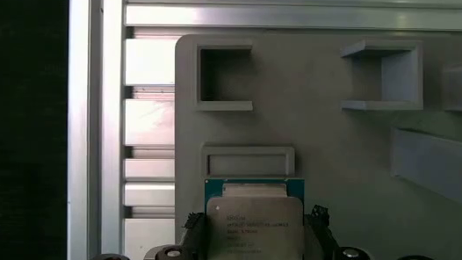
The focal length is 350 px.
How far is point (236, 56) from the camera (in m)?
0.23
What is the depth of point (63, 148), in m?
1.05
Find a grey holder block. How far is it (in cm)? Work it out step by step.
Position in the image: (399, 56)
Edge pixels: (382, 39), (382, 110)
Apparent span = 110 - 39 = 71 px
True span ≈ 3.9 cm
Distance from the camera = focal length × true span / apparent span = 350 × 3.9 / 71 = 19.2 cm
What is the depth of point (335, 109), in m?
0.23
